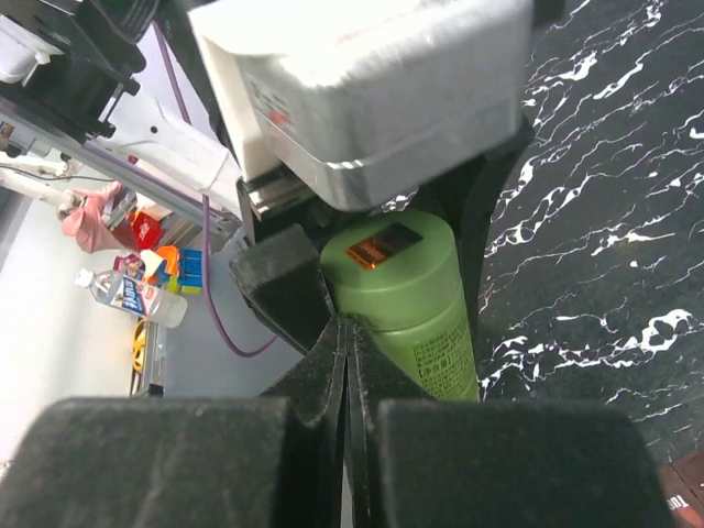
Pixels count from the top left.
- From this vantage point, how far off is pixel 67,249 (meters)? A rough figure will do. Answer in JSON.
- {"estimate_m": 2.58}
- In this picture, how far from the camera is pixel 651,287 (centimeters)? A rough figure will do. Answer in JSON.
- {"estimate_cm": 36}
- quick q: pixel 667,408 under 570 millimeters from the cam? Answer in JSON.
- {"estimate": true}
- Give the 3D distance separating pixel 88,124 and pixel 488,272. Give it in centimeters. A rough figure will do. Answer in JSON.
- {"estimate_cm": 42}
